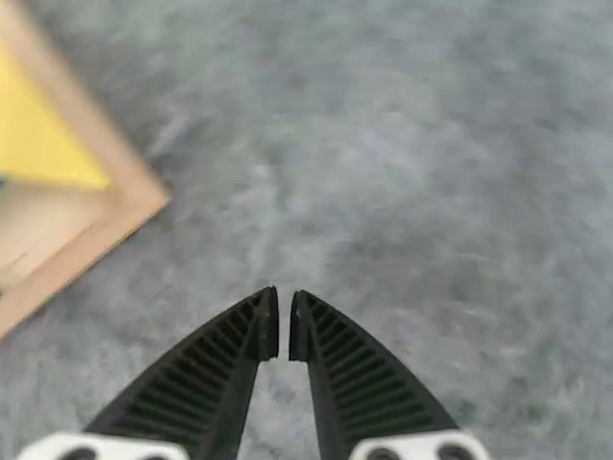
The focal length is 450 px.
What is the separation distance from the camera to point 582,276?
0.584 feet

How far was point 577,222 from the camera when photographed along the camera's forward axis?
0.576 ft

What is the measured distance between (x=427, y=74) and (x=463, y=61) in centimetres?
1.4

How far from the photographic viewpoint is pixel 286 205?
6.38 inches

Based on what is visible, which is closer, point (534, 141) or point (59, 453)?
point (59, 453)

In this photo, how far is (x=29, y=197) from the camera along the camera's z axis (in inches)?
5.98

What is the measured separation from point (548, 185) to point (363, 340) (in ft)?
0.371

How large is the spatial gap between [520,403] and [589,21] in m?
0.150

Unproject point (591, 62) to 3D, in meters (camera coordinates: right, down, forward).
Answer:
(0.108, -0.063, 0.169)

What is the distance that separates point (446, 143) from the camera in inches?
6.56

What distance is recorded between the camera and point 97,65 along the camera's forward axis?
150mm

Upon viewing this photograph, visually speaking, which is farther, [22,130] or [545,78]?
[545,78]

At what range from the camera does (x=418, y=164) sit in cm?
16.6

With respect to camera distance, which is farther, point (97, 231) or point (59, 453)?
point (97, 231)

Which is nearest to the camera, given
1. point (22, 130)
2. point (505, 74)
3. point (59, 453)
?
point (59, 453)

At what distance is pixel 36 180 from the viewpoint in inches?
5.94

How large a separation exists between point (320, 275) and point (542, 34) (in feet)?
0.397

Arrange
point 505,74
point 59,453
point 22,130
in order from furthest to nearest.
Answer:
point 505,74, point 22,130, point 59,453

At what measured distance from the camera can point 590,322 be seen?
0.592 ft

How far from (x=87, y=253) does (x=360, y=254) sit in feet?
0.313

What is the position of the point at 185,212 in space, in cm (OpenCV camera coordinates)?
(-4.3, -0.6, 15.9)

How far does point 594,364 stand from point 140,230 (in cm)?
18.5

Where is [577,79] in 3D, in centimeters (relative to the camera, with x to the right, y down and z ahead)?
(10.2, -5.7, 16.9)
